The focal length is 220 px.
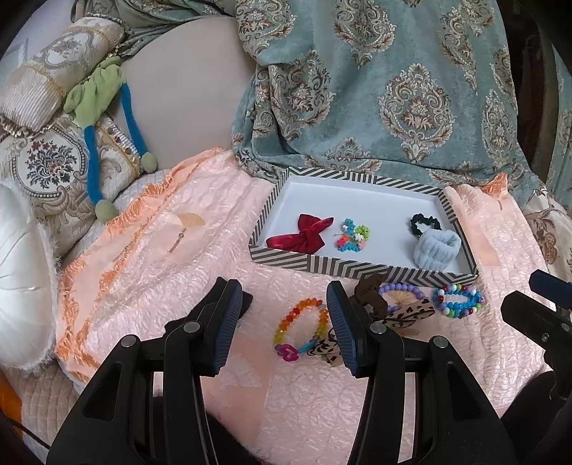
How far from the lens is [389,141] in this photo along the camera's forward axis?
17.69 inches

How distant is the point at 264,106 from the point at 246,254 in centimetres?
35.8

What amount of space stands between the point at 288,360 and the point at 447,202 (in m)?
0.383

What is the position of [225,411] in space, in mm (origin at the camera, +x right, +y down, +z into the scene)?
(-60, 182, 167)

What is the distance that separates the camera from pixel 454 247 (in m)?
0.237

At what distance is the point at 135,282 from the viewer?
28.6 cm

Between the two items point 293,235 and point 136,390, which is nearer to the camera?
point 136,390

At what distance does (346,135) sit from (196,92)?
1.473 ft

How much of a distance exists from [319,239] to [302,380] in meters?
0.176

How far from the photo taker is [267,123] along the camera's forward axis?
476mm

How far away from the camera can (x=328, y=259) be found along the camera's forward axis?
10.16 inches

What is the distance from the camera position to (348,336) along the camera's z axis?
77mm

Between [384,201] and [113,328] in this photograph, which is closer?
[113,328]

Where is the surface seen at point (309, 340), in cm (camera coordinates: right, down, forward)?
(2.8, 11.3, 21.5)

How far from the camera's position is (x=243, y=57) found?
1.450 ft

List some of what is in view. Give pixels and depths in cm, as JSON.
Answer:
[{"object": "peach quilted cloth", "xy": [172, 258], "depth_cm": 32.7}, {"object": "striped black-and-white cardboard tray", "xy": [358, 267], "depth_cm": 25.3}]

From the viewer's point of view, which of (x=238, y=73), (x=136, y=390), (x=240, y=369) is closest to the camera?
(x=136, y=390)

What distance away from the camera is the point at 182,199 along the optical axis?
44.1cm
